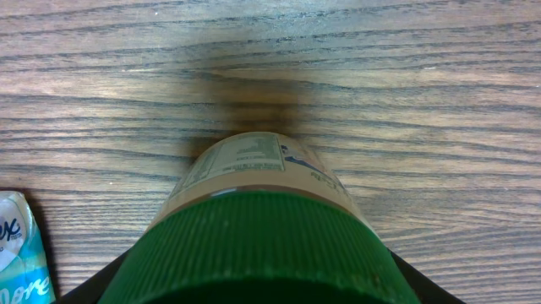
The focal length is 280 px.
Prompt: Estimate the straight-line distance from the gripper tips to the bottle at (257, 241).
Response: approximately 4.6 cm

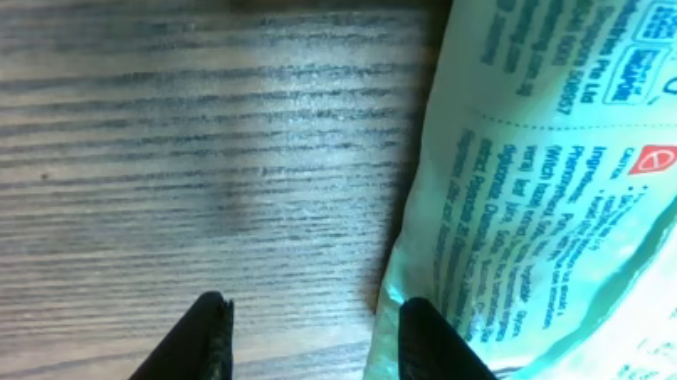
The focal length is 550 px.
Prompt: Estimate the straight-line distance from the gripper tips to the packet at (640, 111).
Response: approximately 6.0 cm

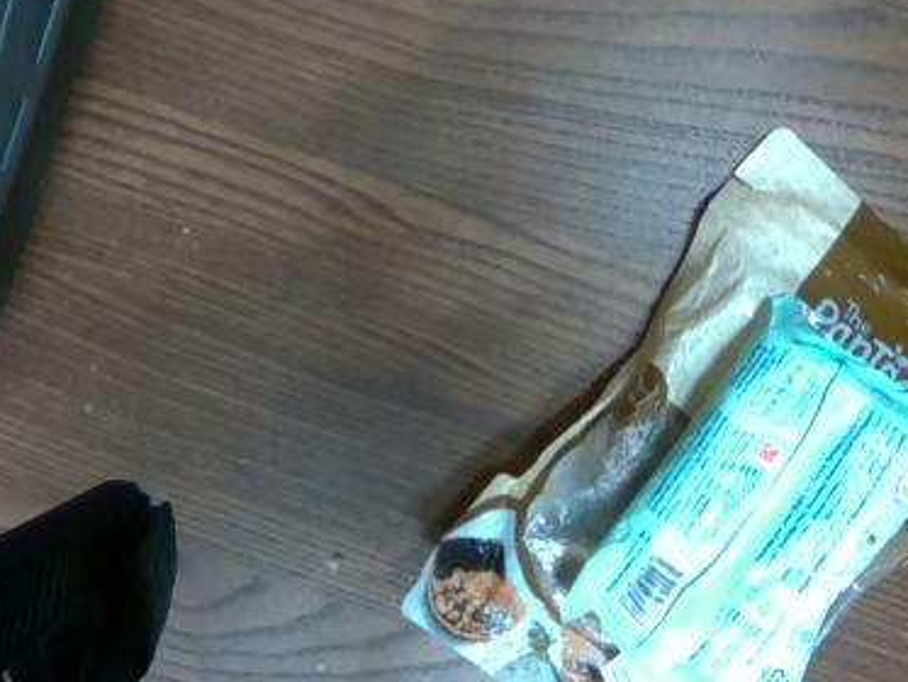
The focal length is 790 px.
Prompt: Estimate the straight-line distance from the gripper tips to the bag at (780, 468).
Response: approximately 18.0 cm

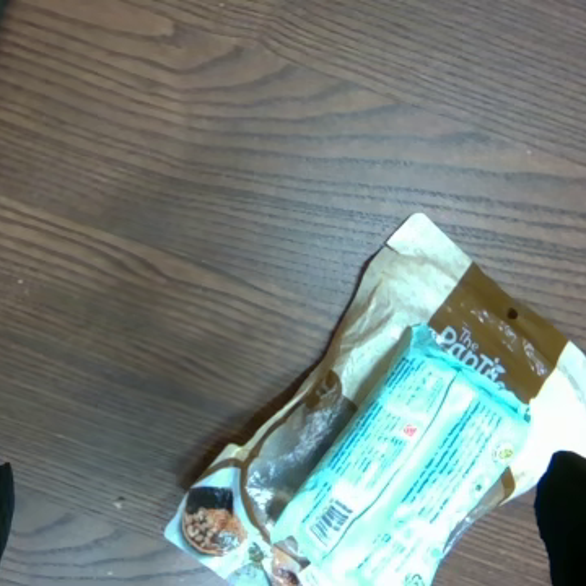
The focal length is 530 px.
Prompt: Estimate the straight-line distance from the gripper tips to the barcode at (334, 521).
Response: approximately 18.1 cm

